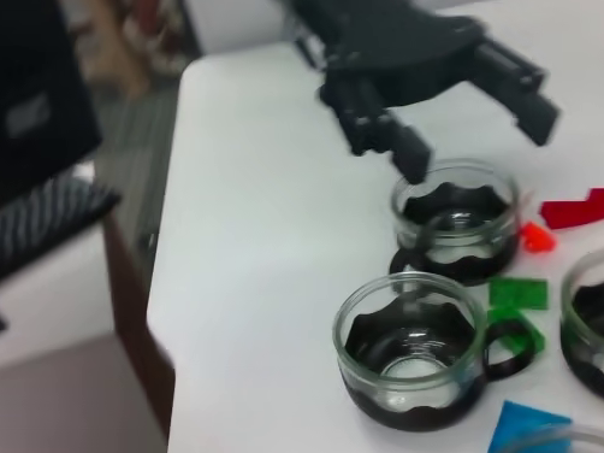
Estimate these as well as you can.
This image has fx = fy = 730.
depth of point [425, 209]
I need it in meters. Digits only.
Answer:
0.469
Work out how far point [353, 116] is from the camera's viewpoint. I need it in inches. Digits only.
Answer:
15.2
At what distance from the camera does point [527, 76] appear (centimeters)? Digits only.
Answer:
39.7
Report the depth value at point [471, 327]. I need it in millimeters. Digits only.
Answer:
376
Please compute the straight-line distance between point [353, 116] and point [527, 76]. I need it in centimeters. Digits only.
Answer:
9.9
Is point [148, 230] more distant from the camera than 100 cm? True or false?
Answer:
true
